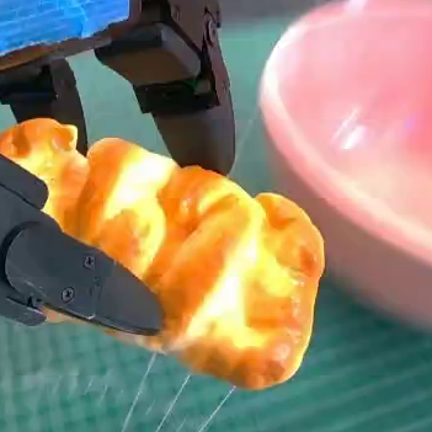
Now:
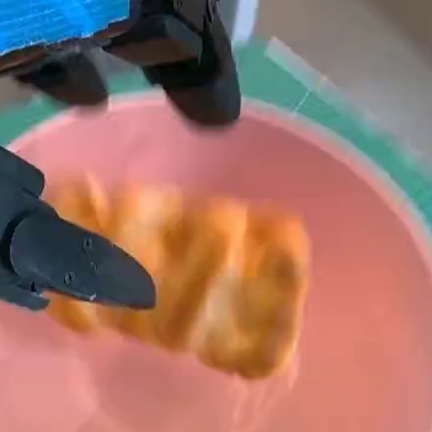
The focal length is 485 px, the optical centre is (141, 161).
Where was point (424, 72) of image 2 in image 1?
out of view
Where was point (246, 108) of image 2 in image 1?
out of view
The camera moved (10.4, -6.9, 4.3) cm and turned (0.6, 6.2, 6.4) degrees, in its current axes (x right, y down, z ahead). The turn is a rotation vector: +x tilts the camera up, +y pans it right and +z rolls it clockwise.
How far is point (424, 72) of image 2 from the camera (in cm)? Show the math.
Same point in image 1: out of view, so can't triangulate
Estimated depth ~ 157.9 cm
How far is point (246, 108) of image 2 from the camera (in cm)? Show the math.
Same point in image 1: out of view, so can't triangulate
Estimated depth ~ 24.5 cm
